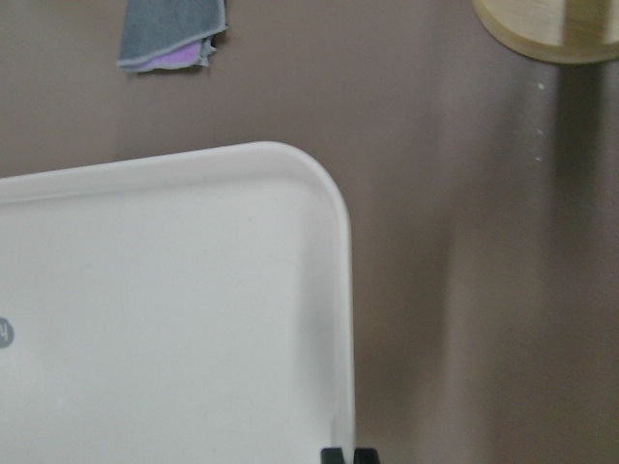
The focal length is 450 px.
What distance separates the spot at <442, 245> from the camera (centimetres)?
About 30.2cm.
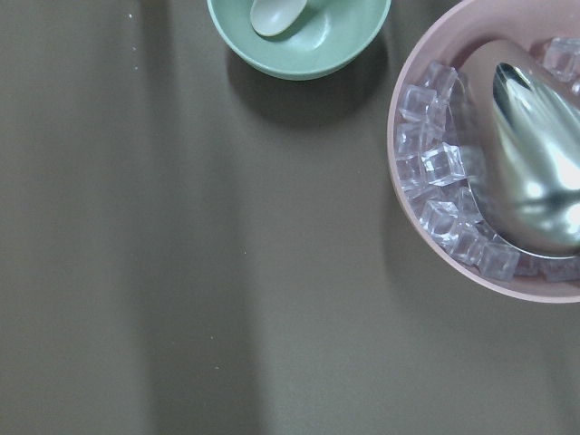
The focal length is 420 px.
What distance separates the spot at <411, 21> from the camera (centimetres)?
About 35.7cm.
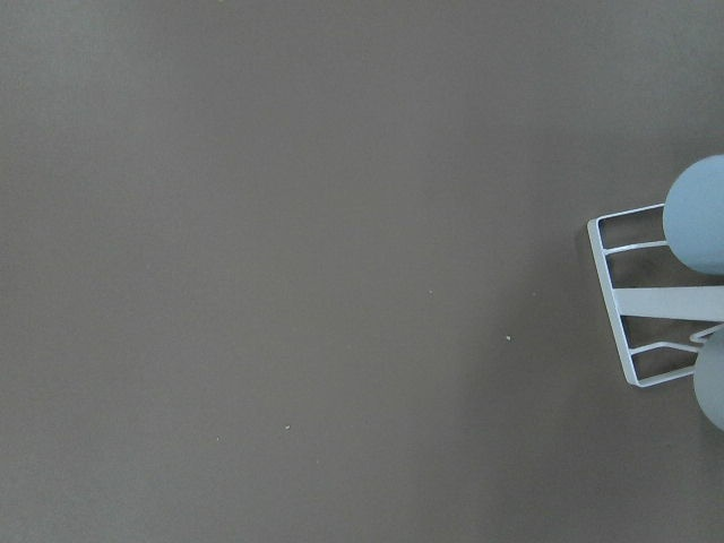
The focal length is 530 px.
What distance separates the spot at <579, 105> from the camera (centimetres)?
About 41.0cm.
